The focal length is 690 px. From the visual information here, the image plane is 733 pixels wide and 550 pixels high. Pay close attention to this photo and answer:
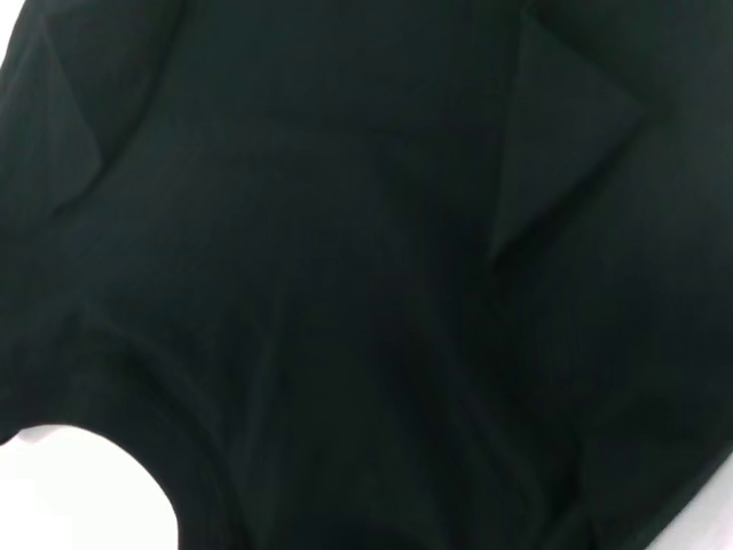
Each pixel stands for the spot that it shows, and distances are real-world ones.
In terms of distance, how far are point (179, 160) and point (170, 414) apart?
0.117m

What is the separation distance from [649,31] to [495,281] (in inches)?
3.63

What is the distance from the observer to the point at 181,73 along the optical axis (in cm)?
33.9

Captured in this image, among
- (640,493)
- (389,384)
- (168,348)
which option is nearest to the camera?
(640,493)

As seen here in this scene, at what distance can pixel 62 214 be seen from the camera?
37.0 centimetres

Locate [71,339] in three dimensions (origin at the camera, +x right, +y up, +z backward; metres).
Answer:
(-0.148, -0.031, -0.343)

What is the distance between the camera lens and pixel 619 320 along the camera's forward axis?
210 millimetres

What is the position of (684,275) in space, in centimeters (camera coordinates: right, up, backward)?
(9.0, 0.0, -20.3)

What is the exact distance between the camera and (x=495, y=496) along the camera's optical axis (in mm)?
217

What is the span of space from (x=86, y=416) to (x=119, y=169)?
0.399 feet

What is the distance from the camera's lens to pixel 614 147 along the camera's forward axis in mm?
220

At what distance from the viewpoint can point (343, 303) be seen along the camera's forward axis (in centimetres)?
26.2

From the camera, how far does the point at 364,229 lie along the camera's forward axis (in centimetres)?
26.3

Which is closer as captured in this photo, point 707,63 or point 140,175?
point 707,63

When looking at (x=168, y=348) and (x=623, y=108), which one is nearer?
(x=623, y=108)

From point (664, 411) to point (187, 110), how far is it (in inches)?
9.69

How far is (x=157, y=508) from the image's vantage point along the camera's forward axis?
29.2 centimetres

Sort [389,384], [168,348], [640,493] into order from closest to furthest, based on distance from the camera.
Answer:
[640,493], [389,384], [168,348]

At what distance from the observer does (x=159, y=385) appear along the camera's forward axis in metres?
0.304

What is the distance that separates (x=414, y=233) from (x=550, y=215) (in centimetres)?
5.0

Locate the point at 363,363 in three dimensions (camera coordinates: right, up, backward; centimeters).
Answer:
(-0.3, -3.2, -25.2)

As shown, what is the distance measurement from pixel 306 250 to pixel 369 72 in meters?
0.075

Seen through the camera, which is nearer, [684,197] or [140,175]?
[684,197]
